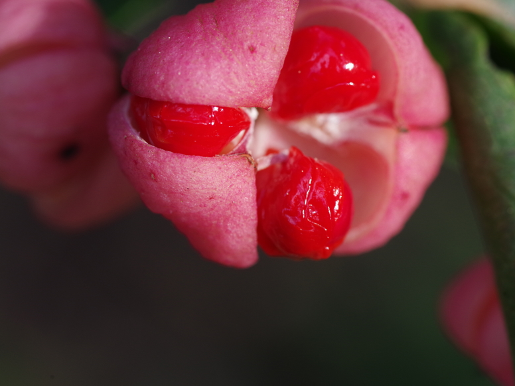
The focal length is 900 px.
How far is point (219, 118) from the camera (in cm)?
3.5
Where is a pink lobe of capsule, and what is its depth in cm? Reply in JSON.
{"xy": [219, 49], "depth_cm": 3.4}
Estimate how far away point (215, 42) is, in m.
0.034
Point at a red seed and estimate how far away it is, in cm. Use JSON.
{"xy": [189, 127], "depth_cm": 3.4}
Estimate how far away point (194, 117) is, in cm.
3.4
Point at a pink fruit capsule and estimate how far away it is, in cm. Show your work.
Location: (247, 79)
Endpoints: (109, 121), (446, 107)
Size in pixels = sqrt((446 - 109)^2 + (121 - 107)^2) = 337 px
Actual size ≈ 1.3 cm
Distance = focal length * actual size / size in pixels = 900 * 1.3 / 337 = 3.5 cm
